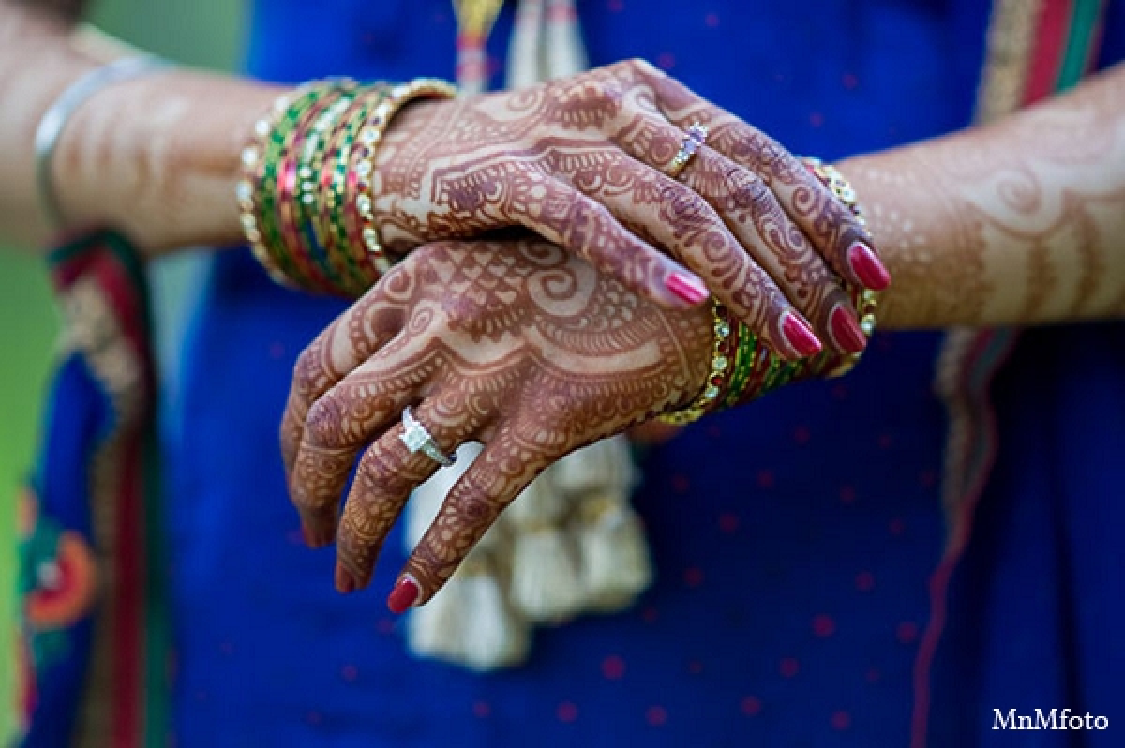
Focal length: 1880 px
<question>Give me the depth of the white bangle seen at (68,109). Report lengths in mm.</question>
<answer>752</answer>
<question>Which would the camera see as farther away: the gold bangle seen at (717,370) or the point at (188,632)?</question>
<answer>point at (188,632)</answer>
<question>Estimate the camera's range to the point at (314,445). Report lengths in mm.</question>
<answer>592</answer>
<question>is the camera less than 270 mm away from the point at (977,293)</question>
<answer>No</answer>
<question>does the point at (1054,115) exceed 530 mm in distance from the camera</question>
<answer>Yes</answer>
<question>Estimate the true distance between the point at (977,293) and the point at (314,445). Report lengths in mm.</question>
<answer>238</answer>
